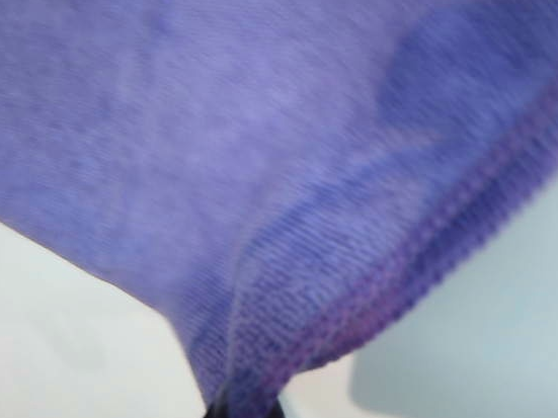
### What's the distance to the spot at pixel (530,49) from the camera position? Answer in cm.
It's roughly 13.0 centimetres from the lens.

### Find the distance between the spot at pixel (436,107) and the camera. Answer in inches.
Estimated at 5.5 inches.

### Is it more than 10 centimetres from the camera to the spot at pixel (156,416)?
Yep

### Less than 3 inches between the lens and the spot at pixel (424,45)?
Nope

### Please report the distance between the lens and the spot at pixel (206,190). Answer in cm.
It's 18.1 centimetres away.

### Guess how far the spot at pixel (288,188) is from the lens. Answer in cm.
The camera is 16.3 centimetres from the spot at pixel (288,188).

